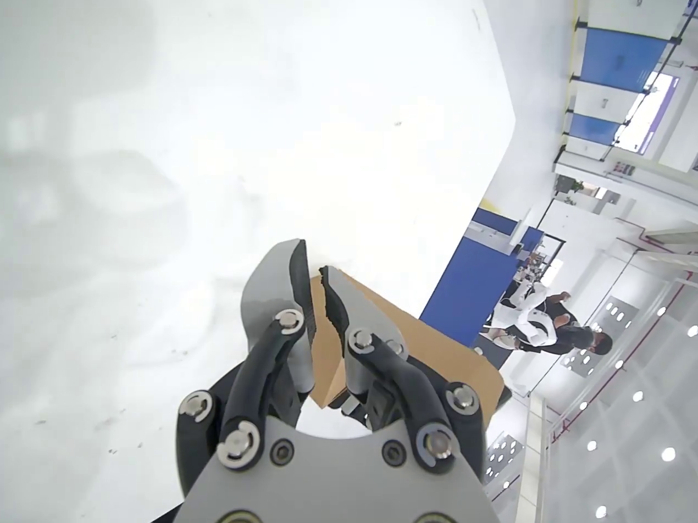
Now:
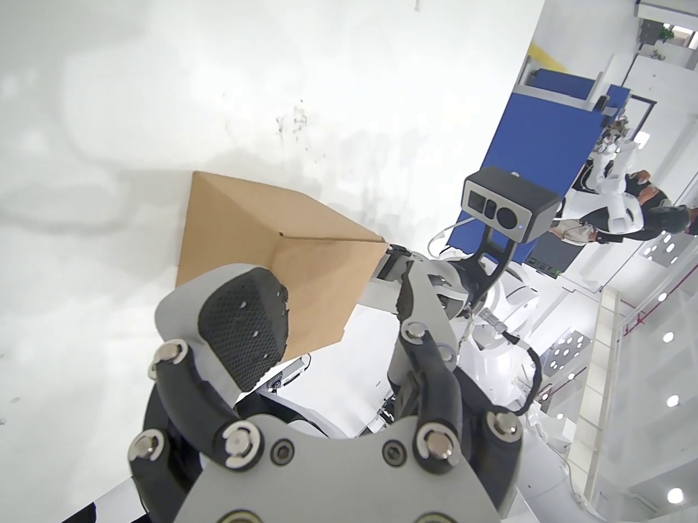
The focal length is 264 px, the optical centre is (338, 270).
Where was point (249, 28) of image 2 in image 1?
[348, 241]
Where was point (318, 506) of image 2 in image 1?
on the gripper
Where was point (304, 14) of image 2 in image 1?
[369, 233]
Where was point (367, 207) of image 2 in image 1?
hidden
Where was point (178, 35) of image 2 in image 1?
[325, 246]
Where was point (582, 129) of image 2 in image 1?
[503, 267]
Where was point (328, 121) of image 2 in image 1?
[363, 273]
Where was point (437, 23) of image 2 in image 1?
[421, 226]
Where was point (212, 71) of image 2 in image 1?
[330, 258]
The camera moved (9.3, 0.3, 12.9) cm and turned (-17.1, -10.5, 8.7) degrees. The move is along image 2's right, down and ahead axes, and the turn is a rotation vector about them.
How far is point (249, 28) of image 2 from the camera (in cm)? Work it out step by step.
Same point in image 1: (348, 241)
Lens distortion: too large to triangulate
Depth by eye ≈ 12.2 cm
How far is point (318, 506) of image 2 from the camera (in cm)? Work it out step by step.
Same point in image 1: it moves with the camera, so can't triangulate
Depth by eye ≈ 4.9 cm
